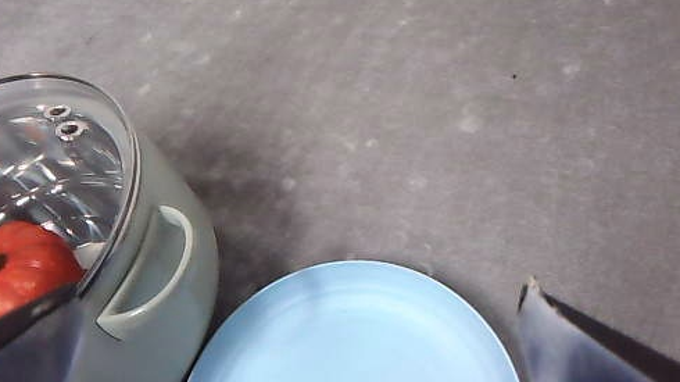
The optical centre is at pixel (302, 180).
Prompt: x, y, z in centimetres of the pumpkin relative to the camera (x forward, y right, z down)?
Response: (37.5, -17.4, 5.0)

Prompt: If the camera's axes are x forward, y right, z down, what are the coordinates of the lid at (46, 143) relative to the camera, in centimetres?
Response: (43.8, -17.9, -2.6)

